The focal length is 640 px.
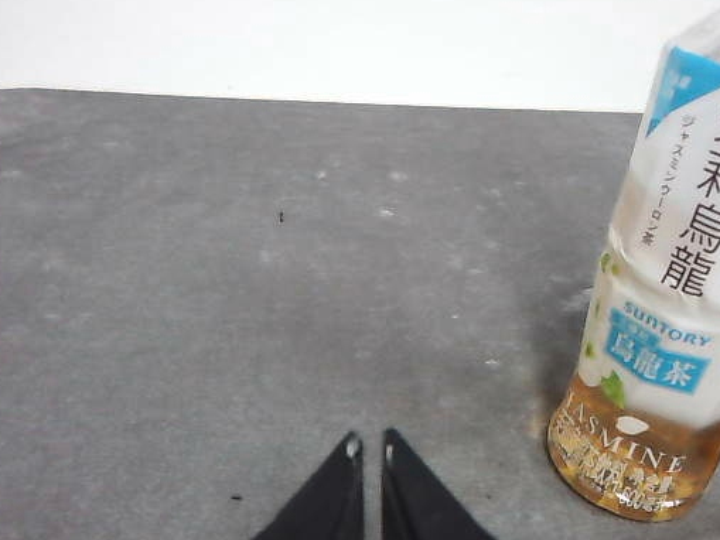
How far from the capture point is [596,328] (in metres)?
0.234

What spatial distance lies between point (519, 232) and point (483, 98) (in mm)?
298

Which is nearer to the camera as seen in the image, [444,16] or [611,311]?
[611,311]

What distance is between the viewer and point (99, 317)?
1.162 ft

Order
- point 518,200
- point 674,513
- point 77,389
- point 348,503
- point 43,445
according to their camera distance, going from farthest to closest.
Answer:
point 518,200 > point 77,389 > point 43,445 > point 674,513 > point 348,503

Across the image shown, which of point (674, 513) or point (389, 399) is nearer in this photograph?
point (674, 513)

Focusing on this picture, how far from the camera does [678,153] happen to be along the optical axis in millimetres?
190

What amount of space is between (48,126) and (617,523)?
0.571 metres

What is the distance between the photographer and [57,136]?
58.1 centimetres

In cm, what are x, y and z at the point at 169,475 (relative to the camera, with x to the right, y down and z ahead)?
(-7.8, 8.5, 26.3)

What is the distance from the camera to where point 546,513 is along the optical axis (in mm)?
252

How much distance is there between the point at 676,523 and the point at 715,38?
0.594ft

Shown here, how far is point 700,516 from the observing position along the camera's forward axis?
0.253 metres

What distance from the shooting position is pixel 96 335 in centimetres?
34.1

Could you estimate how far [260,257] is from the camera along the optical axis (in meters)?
0.416

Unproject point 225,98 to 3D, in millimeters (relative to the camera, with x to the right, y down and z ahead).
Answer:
(-144, -184, 701)

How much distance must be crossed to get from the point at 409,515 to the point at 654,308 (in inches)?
6.07

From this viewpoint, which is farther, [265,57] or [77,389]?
[265,57]

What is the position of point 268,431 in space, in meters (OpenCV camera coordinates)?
(-0.041, 0.073, 0.286)

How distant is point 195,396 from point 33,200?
10.05 inches

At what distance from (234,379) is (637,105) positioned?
0.598 meters

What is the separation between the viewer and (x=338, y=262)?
41.5 cm

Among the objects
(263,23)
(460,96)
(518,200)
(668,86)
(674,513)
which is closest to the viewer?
(668,86)
